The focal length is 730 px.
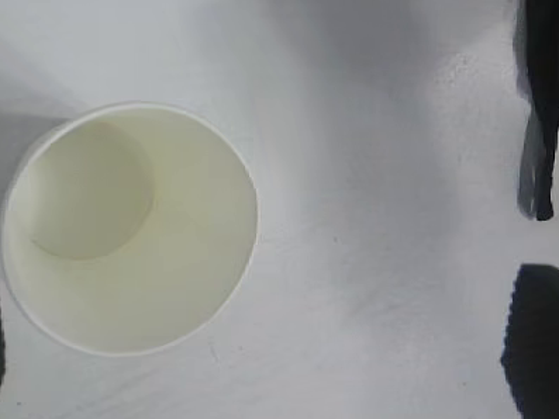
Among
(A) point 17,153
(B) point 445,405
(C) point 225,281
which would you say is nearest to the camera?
(C) point 225,281

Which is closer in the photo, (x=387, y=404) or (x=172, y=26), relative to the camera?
(x=172, y=26)

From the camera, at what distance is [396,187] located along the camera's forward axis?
33.0 centimetres

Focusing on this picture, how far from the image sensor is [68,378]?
27.6 cm

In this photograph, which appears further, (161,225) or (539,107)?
(539,107)

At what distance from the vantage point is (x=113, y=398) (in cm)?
28.5

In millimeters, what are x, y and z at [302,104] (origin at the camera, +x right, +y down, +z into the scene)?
(9, -44, 301)

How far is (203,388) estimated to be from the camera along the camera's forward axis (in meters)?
0.302

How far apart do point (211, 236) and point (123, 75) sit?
0.243ft

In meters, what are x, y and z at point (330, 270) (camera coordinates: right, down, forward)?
(0.022, 0.026, 0.321)

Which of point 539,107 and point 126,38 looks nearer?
point 126,38

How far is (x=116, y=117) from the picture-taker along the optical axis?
10.17 inches

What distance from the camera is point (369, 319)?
0.335 metres

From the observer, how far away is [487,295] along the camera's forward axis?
0.365 meters

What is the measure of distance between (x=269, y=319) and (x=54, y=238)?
9.8 cm

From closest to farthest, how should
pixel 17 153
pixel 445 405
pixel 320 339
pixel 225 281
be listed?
pixel 225 281
pixel 17 153
pixel 320 339
pixel 445 405

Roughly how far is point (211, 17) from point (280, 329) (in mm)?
134

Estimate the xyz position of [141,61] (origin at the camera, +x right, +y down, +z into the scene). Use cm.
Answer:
(-5.2, -5.5, 26.7)

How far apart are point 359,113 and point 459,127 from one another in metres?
0.055

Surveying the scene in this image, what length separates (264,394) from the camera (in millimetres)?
316

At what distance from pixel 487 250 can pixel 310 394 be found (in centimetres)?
11.1

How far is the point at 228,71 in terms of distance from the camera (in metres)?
0.284

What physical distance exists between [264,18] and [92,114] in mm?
116
